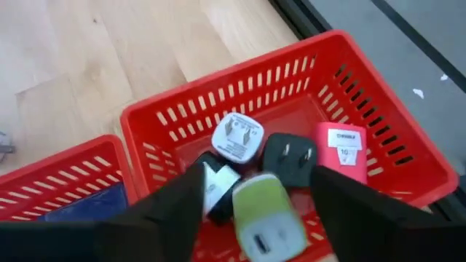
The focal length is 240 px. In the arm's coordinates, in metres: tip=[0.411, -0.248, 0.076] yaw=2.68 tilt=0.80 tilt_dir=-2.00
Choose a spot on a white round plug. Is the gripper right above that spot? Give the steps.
White round plug: pixel (237, 139)
Spot straight below the gripper: (256, 175)
Gap right in the image ≈ -0.010 m
Gap up in the image ≈ 0.024 m
Image right, in the arm's axes = (cos(yaw), sin(yaw)) = (cos(2.68), sin(2.68)) = (-0.895, 0.445)
Image up, in the arm's axes = (-sin(yaw), cos(yaw)) = (-0.445, -0.895)
Move = gap right × image right + gap up × image up = -0.010 × (-0.895, 0.445) + 0.024 × (-0.445, -0.895) = (-0.002, -0.026) m
Target = tip + move = (0.411, -0.248) + (-0.002, -0.026) = (0.409, -0.274) m
Length of the move = √((-0.002)² + (-0.026)²) = 0.026 m
Lined up (within 0.02 m)? 0.026 ≥ 0.02, so no
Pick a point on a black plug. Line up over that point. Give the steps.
Black plug: pixel (289, 157)
Spot straight below the gripper: (256, 175)
Gap right in the image ≈ 0.019 m
Gap up in the image ≈ 0.013 m
Image right, in the arm's axes = (cos(yaw), sin(yaw)) = (cos(2.68), sin(2.68)) = (-0.895, 0.445)
Image up, in the arm's axes = (-sin(yaw), cos(yaw)) = (-0.445, -0.895)
Move = gap right × image right + gap up × image up = 0.019 × (-0.895, 0.445) + 0.013 × (-0.445, -0.895) = (-0.023, -0.003) m
Target = tip + move = (0.411, -0.248) + (-0.023, -0.003) = (0.388, -0.251) m
Length of the move = √((-0.023)² + (-0.003)²) = 0.023 m
Lined up before moving (within 0.02 m)? 0.023 ≥ 0.02, so no
